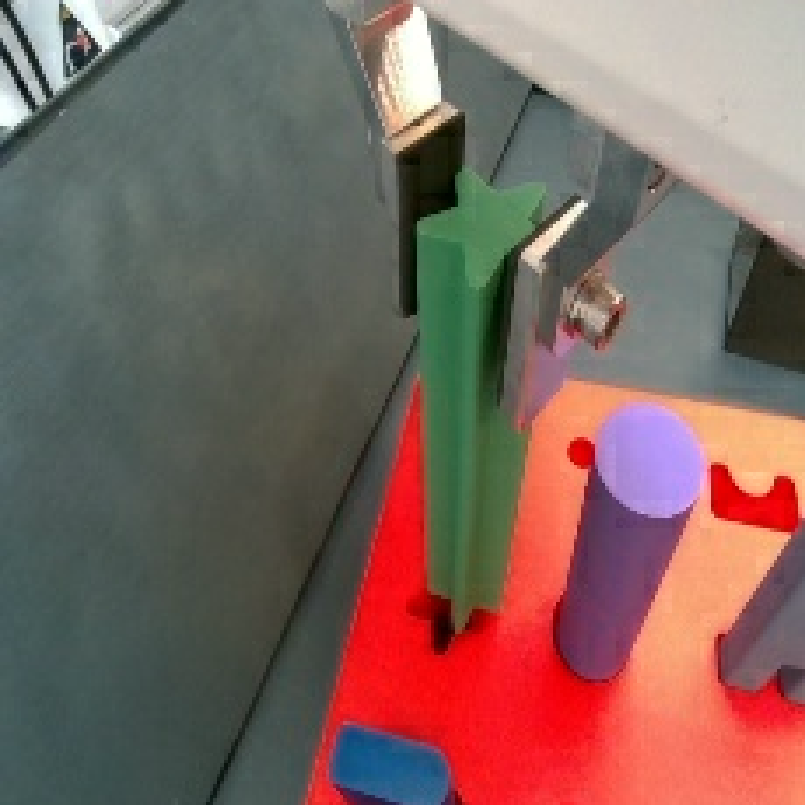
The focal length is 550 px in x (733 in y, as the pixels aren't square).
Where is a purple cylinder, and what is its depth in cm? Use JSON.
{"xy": [645, 481], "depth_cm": 16.3}
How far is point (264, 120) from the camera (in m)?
0.341
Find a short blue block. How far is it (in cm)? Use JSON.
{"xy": [393, 782], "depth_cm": 17.7}
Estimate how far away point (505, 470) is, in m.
0.180
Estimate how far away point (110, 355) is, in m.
0.264
